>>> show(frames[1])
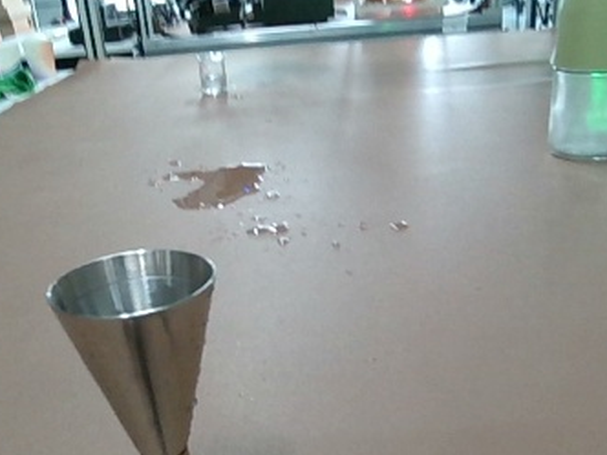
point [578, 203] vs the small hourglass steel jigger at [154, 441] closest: The small hourglass steel jigger at [154, 441].
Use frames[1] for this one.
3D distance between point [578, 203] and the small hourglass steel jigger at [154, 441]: 0.467 m.
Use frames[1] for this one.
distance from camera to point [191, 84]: 1.370 m.
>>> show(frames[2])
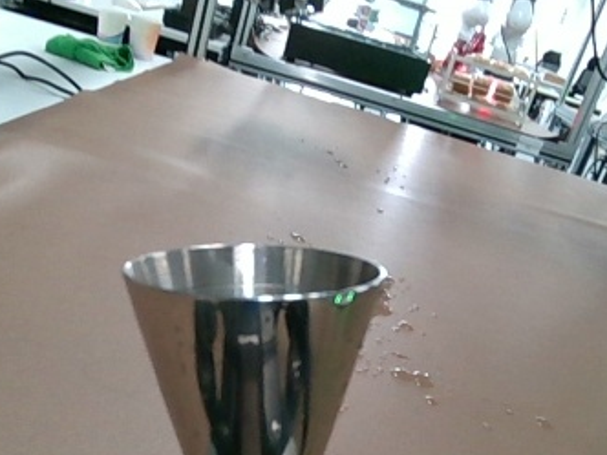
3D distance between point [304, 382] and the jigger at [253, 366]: 0.011 m.
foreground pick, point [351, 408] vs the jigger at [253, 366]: The jigger at [253, 366].
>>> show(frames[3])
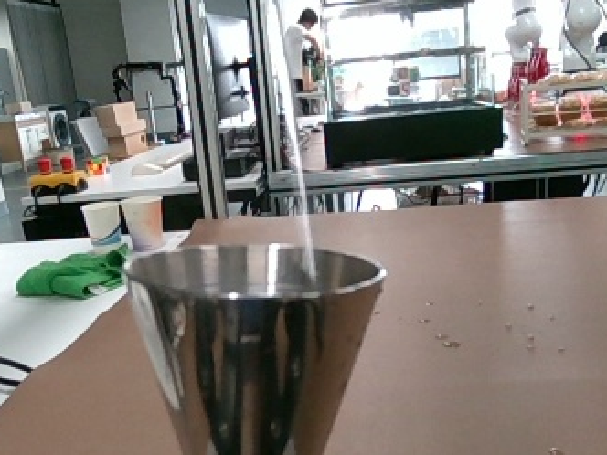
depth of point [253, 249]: 0.147 m.
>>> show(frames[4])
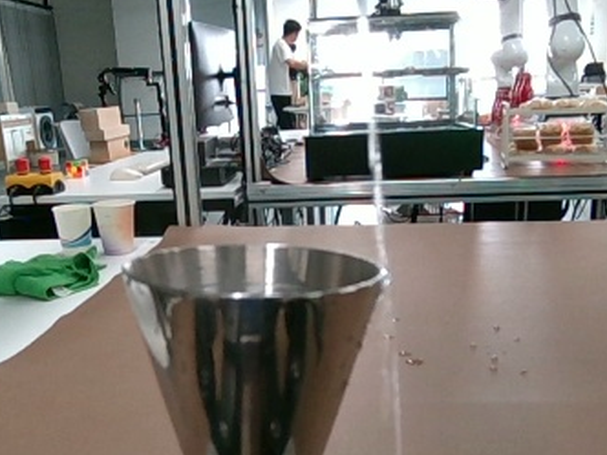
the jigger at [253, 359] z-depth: 0.112 m.
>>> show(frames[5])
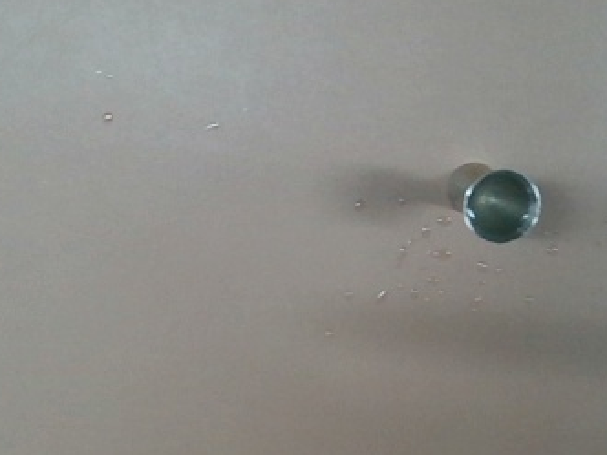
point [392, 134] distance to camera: 0.570 m.
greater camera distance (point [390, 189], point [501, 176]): Point [390, 189].
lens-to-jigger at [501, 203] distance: 0.462 m.
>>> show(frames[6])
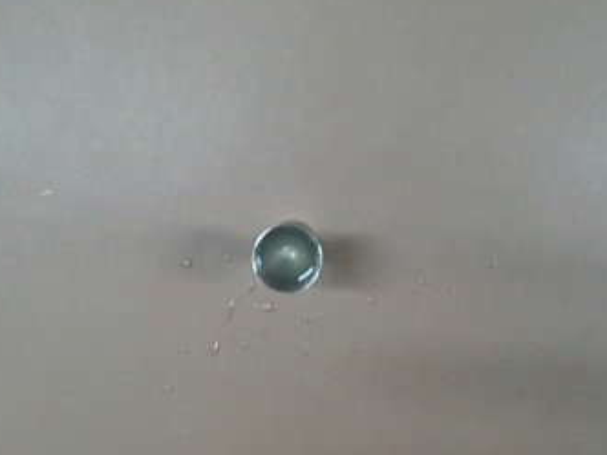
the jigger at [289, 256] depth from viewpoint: 0.491 m.
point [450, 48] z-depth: 0.588 m.
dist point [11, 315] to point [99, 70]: 0.224 m.
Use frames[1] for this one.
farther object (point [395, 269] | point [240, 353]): Point [395, 269].
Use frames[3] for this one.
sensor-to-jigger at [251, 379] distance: 0.115 m.
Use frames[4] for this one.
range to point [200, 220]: 1.389 m.
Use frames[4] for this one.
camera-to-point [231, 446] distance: 0.119 m.
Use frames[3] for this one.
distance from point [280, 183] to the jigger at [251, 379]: 1.861 m.
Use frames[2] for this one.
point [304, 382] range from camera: 0.128 m.
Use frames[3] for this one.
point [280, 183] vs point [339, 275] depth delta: 1.833 m.
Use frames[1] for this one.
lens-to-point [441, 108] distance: 0.988 m.
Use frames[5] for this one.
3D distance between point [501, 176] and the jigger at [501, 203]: 0.018 m.
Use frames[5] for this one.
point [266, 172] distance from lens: 0.582 m.
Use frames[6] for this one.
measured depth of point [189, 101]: 0.596 m.
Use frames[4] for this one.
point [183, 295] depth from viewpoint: 0.114 m.
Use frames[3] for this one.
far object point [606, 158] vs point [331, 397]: Point [606, 158].
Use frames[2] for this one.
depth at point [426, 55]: 2.435 m.
